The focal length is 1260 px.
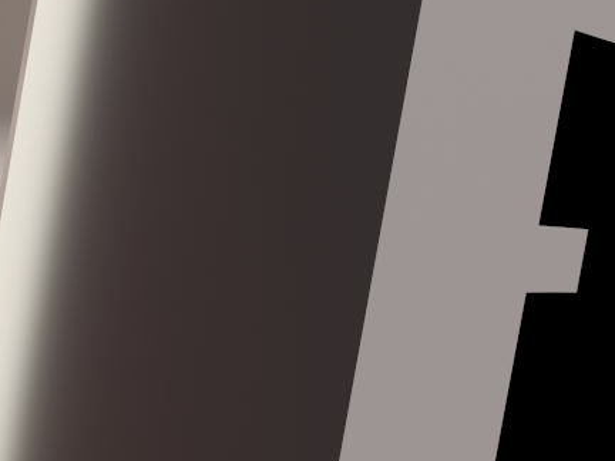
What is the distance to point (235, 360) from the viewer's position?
61.8 inches

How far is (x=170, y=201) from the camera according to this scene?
65.3 inches

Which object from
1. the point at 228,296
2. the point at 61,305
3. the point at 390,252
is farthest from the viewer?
the point at 61,305

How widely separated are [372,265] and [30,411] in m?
0.65

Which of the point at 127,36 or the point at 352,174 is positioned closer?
the point at 352,174

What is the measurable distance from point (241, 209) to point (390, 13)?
1.05 ft

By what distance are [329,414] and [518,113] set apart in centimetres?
45

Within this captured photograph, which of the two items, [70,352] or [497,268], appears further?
[70,352]

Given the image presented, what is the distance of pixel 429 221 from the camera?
58.9 inches

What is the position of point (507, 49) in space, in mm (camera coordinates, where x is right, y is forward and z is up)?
(248, 1548, 225)

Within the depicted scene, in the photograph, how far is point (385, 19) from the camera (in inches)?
56.5

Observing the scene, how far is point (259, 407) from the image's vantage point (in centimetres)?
154

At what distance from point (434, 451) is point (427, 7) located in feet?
1.85

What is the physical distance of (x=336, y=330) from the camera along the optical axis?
147 cm

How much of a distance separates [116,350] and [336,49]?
0.53 metres

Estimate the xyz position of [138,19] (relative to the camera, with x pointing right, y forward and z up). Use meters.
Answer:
(-0.23, 1.71, 0.29)

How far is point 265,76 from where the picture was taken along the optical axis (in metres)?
1.56

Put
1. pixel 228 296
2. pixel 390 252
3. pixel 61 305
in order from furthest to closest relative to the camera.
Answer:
1. pixel 61 305
2. pixel 228 296
3. pixel 390 252

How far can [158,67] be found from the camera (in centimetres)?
168

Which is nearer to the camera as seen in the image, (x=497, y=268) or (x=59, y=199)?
(x=497, y=268)

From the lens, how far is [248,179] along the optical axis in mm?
1568

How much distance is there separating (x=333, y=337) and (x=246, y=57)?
0.37 meters

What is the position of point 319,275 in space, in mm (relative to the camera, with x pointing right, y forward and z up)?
(15, 1487, -52)
